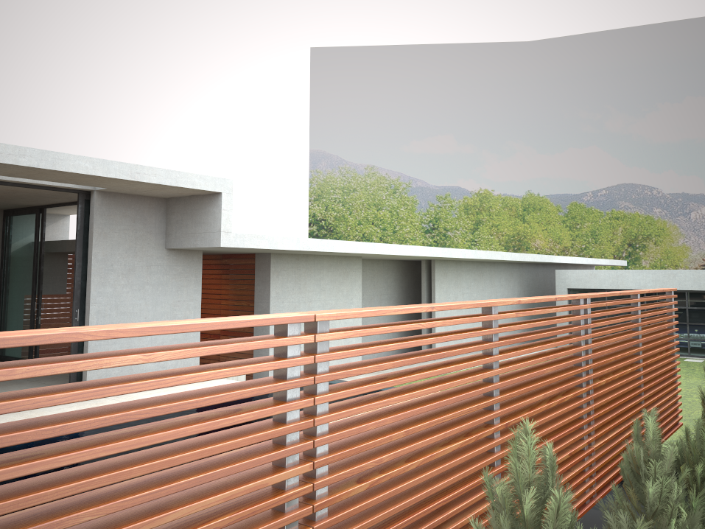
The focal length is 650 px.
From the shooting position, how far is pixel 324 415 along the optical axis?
281 cm

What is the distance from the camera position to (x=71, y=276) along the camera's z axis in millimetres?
15996

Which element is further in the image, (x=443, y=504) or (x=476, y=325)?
(x=476, y=325)

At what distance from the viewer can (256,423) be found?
2.67 meters

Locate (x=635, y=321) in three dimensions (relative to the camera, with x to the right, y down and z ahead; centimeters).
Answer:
(307, 62, 714)

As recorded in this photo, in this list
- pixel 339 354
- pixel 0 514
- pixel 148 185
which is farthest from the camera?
pixel 148 185

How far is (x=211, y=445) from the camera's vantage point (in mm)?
2330

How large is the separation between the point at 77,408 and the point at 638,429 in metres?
7.79

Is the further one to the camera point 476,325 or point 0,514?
point 476,325

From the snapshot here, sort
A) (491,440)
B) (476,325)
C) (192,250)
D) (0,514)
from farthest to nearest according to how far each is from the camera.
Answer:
(476,325) → (192,250) → (491,440) → (0,514)

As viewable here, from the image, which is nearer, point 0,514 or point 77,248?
point 0,514

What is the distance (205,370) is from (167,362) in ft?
33.2

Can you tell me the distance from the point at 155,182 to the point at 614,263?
2461 cm

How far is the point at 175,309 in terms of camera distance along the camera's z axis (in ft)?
39.6

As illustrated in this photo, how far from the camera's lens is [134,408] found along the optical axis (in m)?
2.10

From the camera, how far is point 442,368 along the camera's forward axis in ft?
11.8

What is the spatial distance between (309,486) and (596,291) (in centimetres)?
2183

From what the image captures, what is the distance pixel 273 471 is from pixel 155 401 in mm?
637

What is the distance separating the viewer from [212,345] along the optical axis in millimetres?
2322

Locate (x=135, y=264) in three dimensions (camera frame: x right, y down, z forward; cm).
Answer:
(-378, 0, 1136)

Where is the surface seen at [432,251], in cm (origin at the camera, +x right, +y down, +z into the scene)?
(202, -33, 1655)

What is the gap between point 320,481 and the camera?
278cm

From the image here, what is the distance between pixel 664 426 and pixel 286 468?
6.75 metres
